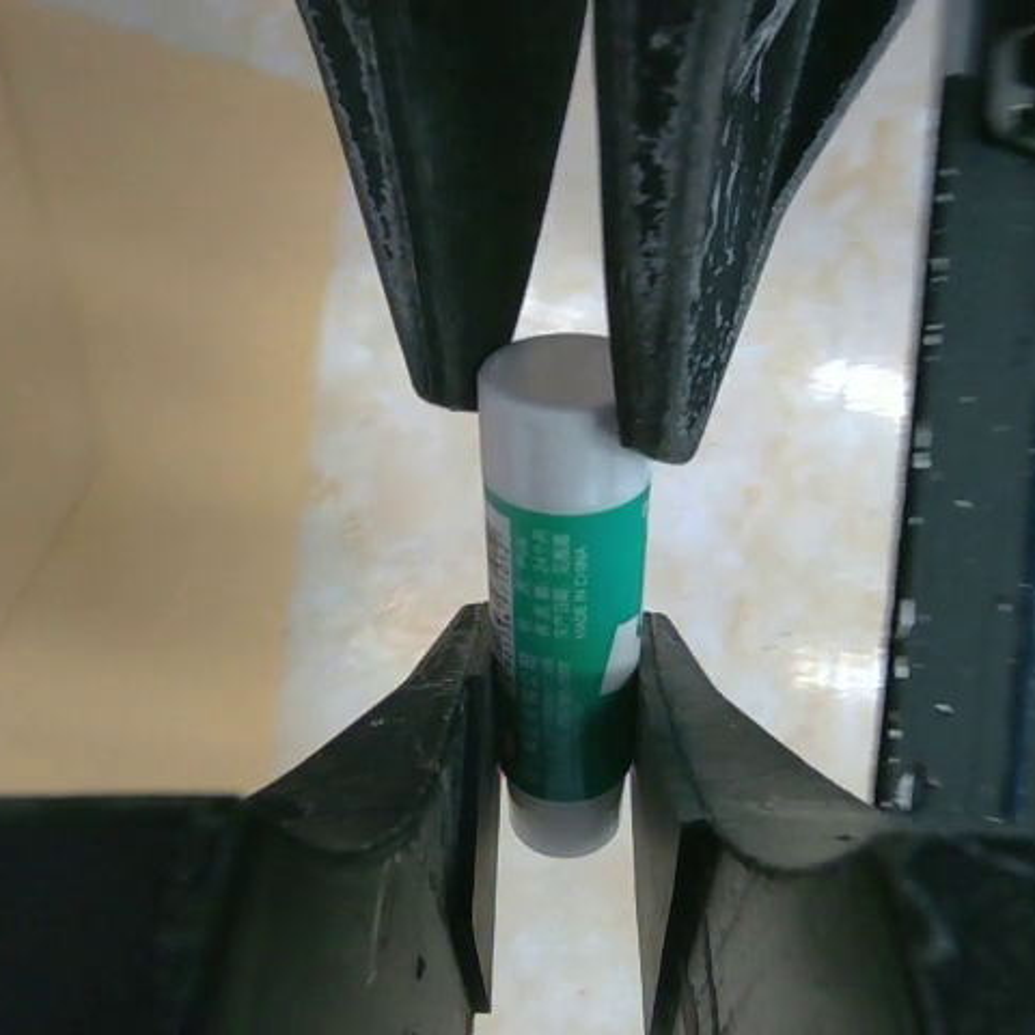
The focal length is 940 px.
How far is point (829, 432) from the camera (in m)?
0.33
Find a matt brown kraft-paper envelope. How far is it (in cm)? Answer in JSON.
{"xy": [63, 475], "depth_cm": 23.5}
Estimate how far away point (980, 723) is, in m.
0.35
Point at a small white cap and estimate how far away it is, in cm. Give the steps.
Position in the image: (566, 829)
Endpoints: (512, 820), (617, 820)
Apparent span = 617 - 512 = 105 px
True span: about 1.5 cm
Depth = focal length * true span / apparent span = 940 * 1.5 / 105 = 13.4 cm
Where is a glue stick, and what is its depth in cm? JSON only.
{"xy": [559, 468], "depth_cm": 9.6}
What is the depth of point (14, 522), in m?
0.23
